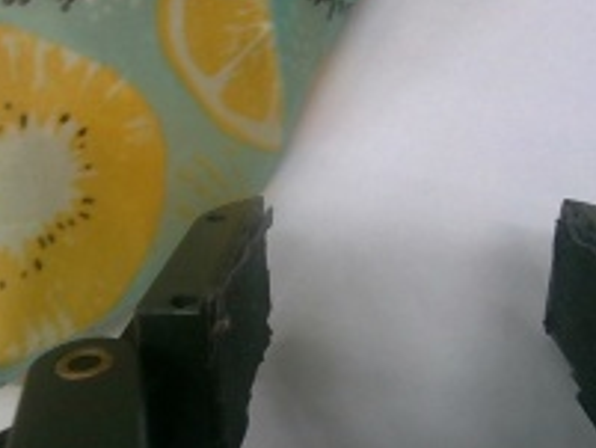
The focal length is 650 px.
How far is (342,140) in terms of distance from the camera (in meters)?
0.136

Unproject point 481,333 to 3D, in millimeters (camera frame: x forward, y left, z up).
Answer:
(111, -32, -19)

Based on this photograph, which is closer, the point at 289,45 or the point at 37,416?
the point at 37,416

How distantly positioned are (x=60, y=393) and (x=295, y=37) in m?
0.082

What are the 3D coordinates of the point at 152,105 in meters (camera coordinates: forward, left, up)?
(0.109, 0.024, 0.020)

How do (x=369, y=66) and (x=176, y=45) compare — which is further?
(x=369, y=66)

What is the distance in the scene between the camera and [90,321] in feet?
0.343

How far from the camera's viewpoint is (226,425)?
0.075 meters

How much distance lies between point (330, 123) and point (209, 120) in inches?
1.32

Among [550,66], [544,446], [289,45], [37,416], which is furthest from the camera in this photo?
[550,66]

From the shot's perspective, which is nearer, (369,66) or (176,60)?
(176,60)

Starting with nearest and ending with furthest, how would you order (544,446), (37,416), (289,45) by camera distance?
(37,416), (544,446), (289,45)

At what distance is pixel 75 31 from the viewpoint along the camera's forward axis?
10.2cm

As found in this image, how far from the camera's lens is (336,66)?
14.8 centimetres

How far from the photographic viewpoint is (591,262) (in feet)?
0.267

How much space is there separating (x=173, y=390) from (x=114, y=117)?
2.02 inches

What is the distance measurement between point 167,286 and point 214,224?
0.029 metres

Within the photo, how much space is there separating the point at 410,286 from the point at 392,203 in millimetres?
19

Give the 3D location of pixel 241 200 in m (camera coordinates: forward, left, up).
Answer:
(0.118, 0.010, 0.004)

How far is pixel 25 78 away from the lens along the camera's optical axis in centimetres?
9.9

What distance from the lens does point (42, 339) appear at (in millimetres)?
100

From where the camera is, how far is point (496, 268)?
0.118m
